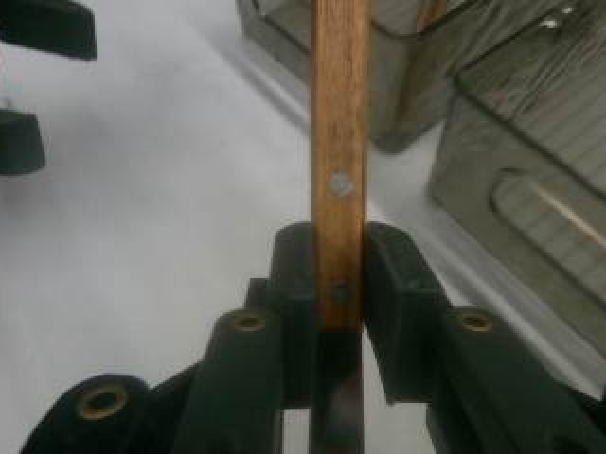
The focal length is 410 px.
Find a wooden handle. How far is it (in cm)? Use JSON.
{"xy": [332, 57], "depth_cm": 8.7}
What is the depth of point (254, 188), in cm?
22.7
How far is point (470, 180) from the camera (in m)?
0.173
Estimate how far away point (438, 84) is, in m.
0.198
